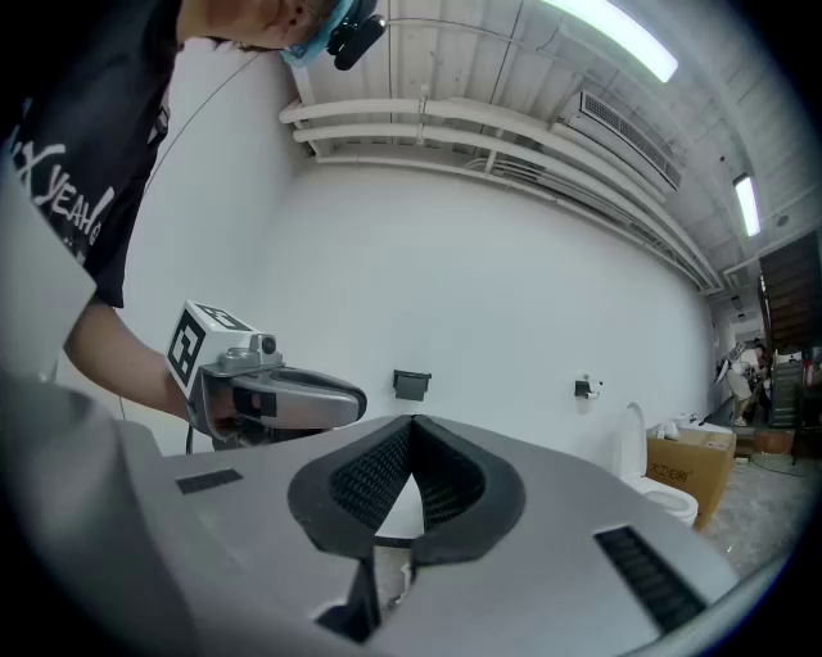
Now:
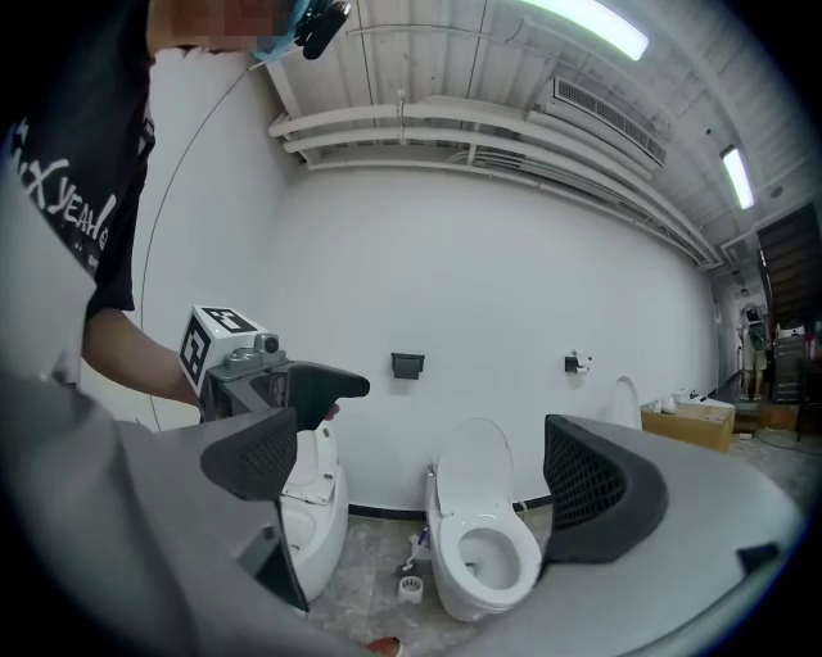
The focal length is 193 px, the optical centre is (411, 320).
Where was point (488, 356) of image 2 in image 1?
[499, 377]
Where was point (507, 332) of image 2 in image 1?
[520, 353]
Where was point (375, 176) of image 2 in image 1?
[388, 176]
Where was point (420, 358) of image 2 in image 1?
[426, 378]
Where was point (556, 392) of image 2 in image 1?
[565, 416]
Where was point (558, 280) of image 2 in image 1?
[572, 300]
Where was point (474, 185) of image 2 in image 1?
[491, 194]
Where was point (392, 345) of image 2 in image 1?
[395, 363]
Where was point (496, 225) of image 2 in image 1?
[512, 237]
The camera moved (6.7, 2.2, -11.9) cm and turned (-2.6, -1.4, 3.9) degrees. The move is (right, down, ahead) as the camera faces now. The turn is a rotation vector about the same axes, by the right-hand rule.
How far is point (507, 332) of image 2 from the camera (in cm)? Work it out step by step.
In image 1: (520, 353)
Lens distortion: too large to triangulate
Depth ≈ 115.8 cm
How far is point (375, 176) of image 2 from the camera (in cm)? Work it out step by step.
In image 1: (388, 176)
Lens distortion: too large to triangulate
Depth ≈ 134.9 cm
